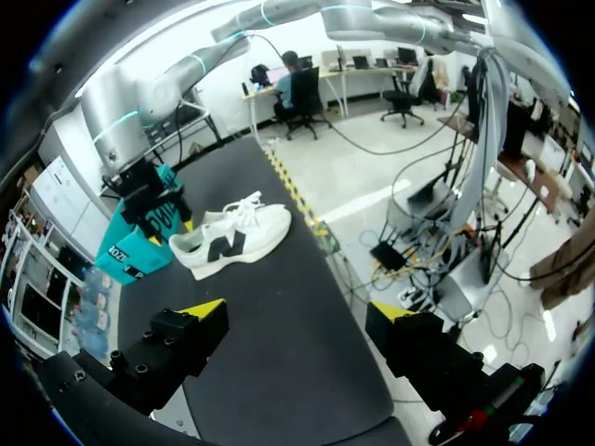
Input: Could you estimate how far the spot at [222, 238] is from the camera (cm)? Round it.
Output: 39
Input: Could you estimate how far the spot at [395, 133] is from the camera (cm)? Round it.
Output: 214
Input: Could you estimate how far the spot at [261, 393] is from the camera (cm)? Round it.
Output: 25
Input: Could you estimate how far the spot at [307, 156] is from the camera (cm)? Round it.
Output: 212
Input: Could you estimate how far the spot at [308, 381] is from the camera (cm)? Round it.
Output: 25
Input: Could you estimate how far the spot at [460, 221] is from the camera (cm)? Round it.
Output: 69
